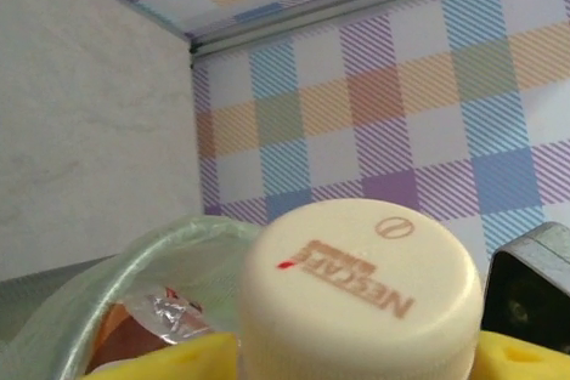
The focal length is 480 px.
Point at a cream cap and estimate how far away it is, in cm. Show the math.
Position in the image: (353, 291)
Opposite edges: (242, 326), (478, 326)
Span in the image = 478 − 242 = 236 px
Physical span ≈ 3.2 cm
Distance = focal length × physical span / span in the image = 480 × 3.2 / 236 = 6.5 cm
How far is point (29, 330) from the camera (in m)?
0.189
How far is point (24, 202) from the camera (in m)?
0.481
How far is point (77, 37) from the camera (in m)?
0.585
